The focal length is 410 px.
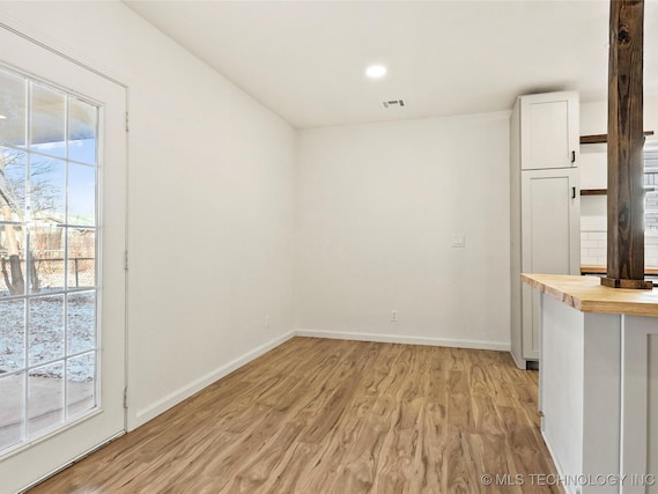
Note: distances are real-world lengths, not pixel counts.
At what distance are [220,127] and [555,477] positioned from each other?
3279mm

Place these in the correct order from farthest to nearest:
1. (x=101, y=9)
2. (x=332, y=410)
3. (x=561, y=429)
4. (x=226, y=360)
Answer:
1. (x=226, y=360)
2. (x=332, y=410)
3. (x=101, y=9)
4. (x=561, y=429)

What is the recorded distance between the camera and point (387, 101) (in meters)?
4.12

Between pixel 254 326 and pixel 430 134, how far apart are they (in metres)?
2.88

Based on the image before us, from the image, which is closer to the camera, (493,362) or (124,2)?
(124,2)

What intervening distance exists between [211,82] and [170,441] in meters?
2.65

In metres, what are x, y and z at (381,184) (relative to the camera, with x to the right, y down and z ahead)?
(0.62, -0.74, 4.82)

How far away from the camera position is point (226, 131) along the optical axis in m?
3.53

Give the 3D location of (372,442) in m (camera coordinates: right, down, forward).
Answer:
(0.25, 1.13, 2.34)

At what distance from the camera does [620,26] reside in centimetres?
184

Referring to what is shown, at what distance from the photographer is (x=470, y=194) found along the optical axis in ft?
14.8

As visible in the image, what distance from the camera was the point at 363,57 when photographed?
316 cm

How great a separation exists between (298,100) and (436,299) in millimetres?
2636

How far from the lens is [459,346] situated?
455 centimetres

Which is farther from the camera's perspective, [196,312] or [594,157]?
[594,157]

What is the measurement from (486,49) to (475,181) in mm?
1709

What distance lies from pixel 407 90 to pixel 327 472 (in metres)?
3.26

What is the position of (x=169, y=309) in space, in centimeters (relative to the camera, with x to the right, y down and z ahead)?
(-112, 44, 282)

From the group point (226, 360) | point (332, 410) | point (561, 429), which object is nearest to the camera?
point (561, 429)

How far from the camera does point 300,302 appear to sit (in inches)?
202

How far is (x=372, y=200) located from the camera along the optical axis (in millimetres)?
4849

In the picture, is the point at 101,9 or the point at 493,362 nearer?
the point at 101,9

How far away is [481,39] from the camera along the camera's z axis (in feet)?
9.52
